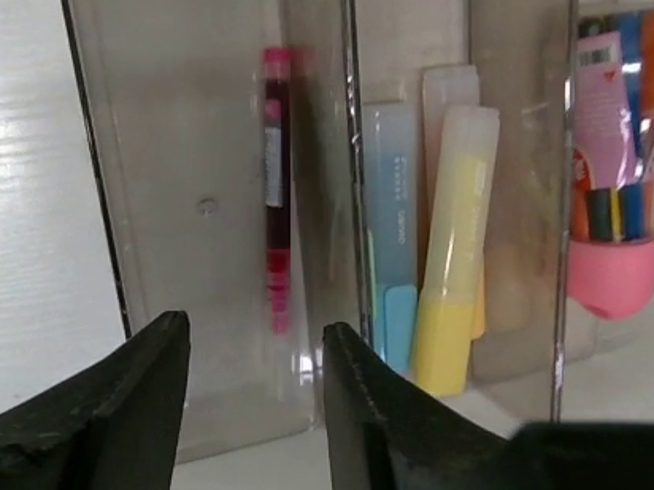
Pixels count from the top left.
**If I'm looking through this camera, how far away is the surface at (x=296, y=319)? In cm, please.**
26.5 cm

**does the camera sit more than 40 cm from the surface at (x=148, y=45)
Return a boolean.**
false

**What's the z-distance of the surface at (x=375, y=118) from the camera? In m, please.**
0.245 m

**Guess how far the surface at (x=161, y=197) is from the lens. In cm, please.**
23.4 cm

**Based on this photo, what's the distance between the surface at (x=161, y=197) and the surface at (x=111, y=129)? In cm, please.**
3.1 cm

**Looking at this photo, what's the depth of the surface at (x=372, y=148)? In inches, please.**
9.7 in

